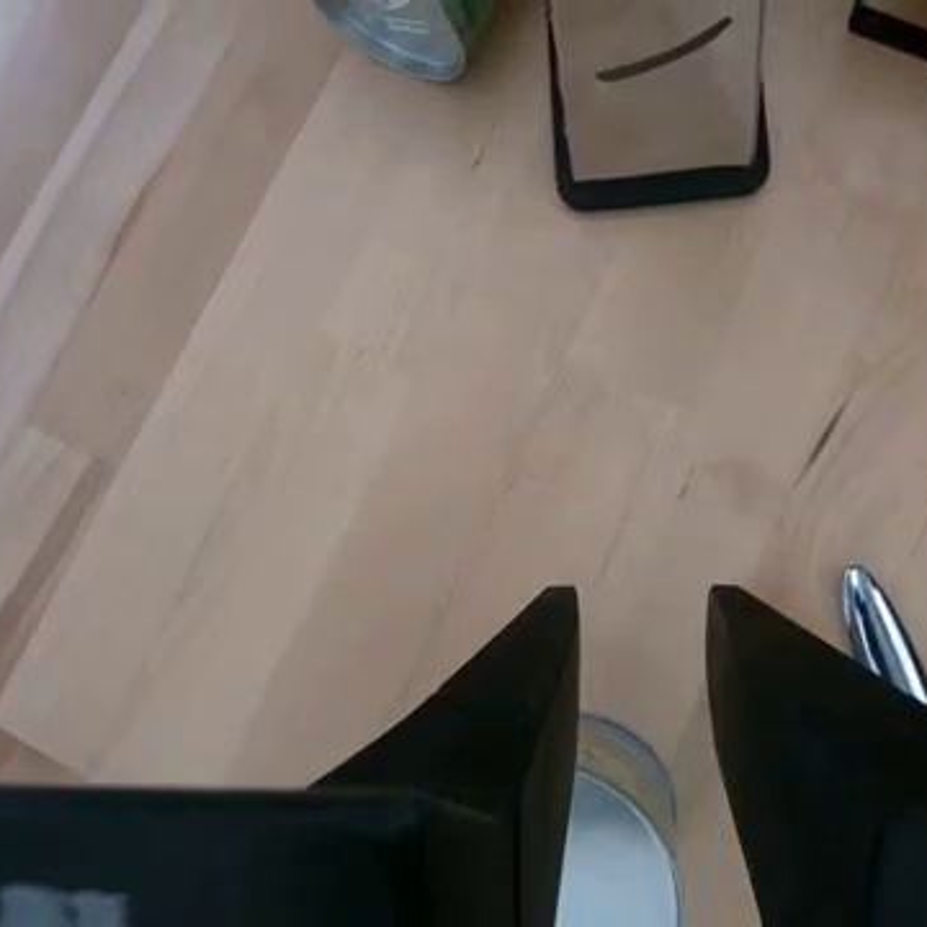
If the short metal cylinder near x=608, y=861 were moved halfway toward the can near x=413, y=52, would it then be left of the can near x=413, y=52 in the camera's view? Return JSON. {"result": "no"}
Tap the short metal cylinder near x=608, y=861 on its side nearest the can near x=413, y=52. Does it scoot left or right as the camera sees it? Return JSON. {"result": "right"}
